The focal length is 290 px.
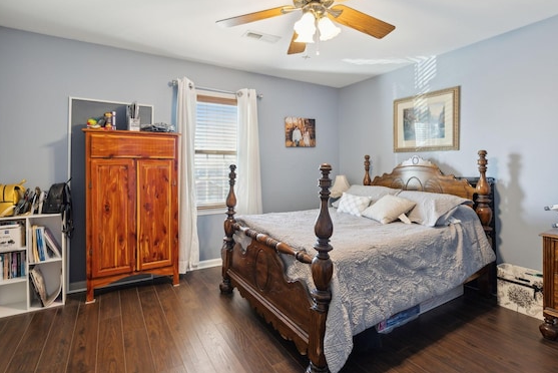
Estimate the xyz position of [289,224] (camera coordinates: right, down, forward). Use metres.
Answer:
(0.09, 0.35, 2.76)

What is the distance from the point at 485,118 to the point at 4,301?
16.5ft

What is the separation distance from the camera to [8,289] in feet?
8.53

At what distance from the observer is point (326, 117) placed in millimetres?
4772

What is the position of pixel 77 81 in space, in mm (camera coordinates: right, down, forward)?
(-2128, -1107, 2935)

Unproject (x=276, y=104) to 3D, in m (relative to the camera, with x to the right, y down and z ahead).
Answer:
(-0.04, -1.21, 4.26)

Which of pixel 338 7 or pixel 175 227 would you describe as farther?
pixel 175 227

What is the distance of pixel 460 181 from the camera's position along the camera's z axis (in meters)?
3.23

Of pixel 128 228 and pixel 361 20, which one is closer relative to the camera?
pixel 361 20

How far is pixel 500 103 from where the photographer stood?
305 centimetres

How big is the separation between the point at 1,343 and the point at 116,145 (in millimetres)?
1756

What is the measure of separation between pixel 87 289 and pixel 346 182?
344 cm

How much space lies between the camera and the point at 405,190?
376cm

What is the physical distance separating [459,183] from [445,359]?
1.84m

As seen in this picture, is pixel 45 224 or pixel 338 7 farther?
pixel 45 224

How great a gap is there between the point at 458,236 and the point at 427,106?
67.1 inches

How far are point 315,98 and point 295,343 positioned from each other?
361 cm

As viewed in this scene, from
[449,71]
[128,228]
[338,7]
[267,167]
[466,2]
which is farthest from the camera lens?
[267,167]

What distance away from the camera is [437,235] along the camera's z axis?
254 cm

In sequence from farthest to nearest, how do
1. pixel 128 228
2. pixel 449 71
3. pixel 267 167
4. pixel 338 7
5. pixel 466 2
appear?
pixel 267 167, pixel 449 71, pixel 128 228, pixel 466 2, pixel 338 7

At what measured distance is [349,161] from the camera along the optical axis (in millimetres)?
4764

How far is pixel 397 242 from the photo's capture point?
222 cm

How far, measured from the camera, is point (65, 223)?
2.70m
